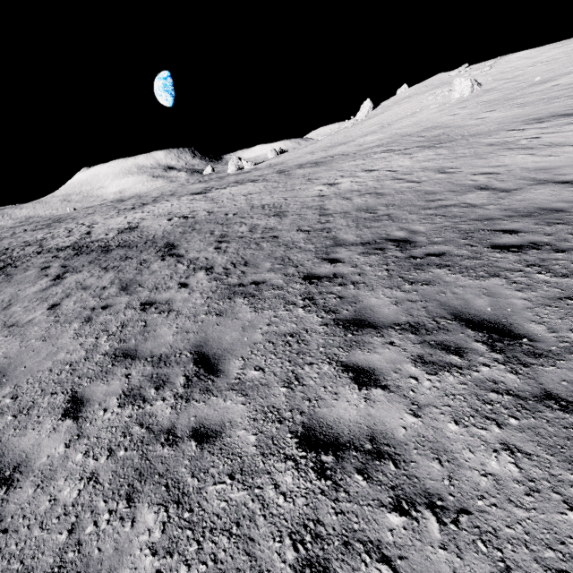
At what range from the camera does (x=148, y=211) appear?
27.8 metres

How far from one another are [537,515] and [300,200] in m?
15.1

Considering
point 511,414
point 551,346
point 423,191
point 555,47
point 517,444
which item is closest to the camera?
point 517,444

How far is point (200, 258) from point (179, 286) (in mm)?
2352

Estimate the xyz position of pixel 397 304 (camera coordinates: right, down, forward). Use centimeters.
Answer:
(190, 31, 491)

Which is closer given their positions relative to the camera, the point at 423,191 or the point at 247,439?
the point at 247,439

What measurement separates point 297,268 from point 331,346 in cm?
341

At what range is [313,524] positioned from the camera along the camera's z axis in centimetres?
229

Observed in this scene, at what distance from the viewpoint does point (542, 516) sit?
2.06 meters

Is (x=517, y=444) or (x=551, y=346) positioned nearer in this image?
(x=517, y=444)

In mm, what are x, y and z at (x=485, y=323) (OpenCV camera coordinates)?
(2806, 523, 4035)

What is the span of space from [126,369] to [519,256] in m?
7.51

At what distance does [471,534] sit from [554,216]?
8.03 meters

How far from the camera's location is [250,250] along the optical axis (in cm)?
964

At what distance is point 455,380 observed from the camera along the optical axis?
10.7 feet

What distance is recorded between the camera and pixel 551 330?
3.66 meters

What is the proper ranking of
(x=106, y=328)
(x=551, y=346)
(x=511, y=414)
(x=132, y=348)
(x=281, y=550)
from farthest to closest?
1. (x=106, y=328)
2. (x=132, y=348)
3. (x=551, y=346)
4. (x=511, y=414)
5. (x=281, y=550)

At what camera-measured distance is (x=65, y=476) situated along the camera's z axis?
10.3 feet

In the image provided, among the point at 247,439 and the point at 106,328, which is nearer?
the point at 247,439

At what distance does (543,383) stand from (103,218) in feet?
124

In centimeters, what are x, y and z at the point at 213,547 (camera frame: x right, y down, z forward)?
(-58, 208, 228)

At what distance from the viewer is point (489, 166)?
1298 centimetres

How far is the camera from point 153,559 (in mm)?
2291
